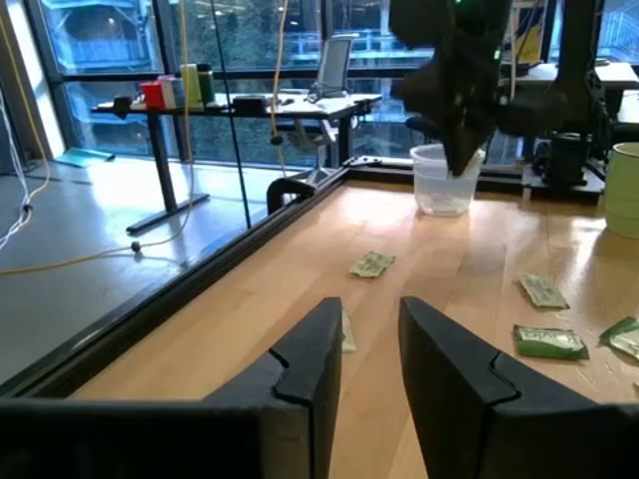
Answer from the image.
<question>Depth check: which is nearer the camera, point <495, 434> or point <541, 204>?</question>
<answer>Point <495, 434> sits closer.</answer>
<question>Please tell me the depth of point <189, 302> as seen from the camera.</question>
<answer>About 0.441 m from the camera.</answer>
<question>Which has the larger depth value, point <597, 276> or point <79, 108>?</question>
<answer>The more distant is point <79, 108>.</answer>
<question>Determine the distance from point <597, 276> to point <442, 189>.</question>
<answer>Roughly 0.227 m.</answer>
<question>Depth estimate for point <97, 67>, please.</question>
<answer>Its depth is about 4.141 m.</answer>
